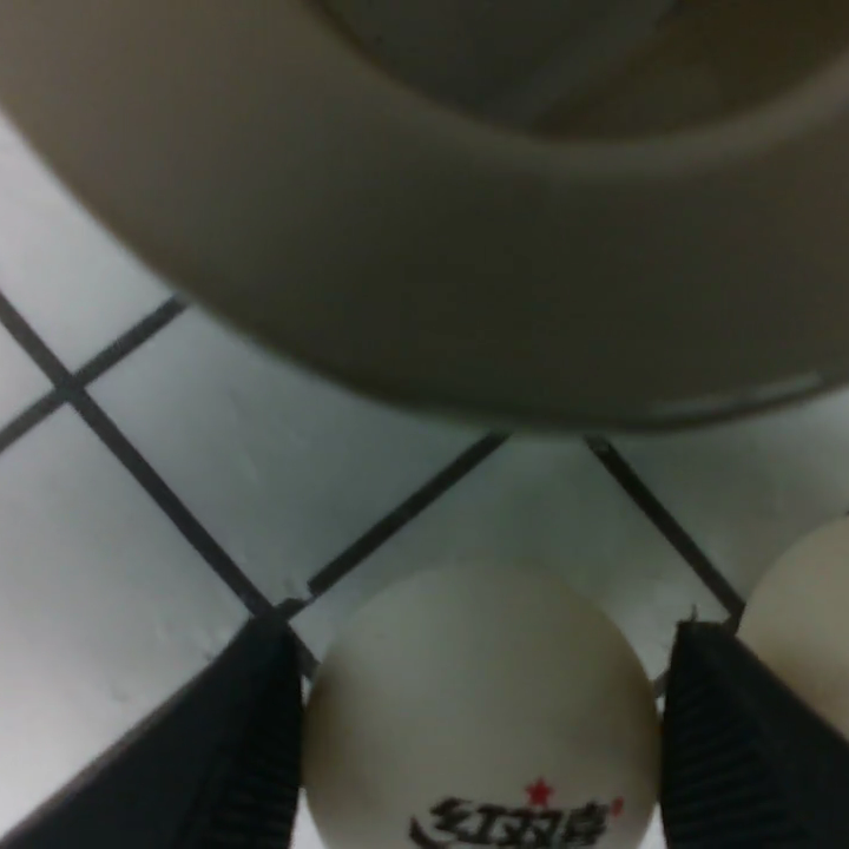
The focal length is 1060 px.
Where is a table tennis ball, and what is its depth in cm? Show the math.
Location: (480, 715)
Edge pixels: (307, 707), (655, 707)
Size in the image = 655 - 307 = 348 px
Real size ≈ 3.6 cm
Distance from the camera = focal length × real size / size in the image = 1060 × 3.6 / 348 = 11.0 cm
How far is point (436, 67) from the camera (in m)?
0.138
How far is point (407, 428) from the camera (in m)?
0.137
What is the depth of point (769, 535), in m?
0.140
